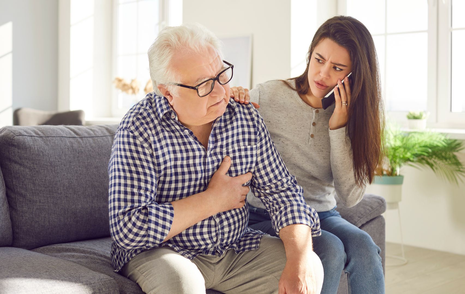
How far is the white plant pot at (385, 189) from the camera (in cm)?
302.0
